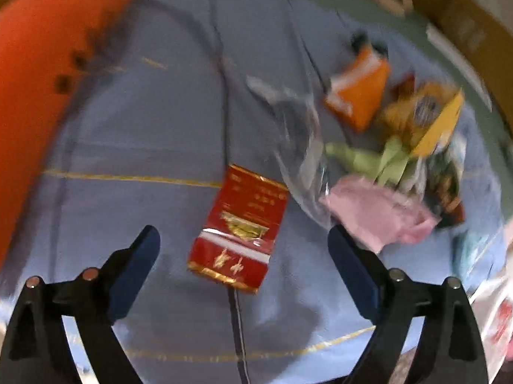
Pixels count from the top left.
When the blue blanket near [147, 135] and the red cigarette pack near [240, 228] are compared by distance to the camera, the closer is the red cigarette pack.
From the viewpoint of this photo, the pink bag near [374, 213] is eighteen centimetres away.
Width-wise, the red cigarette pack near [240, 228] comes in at six centimetres.
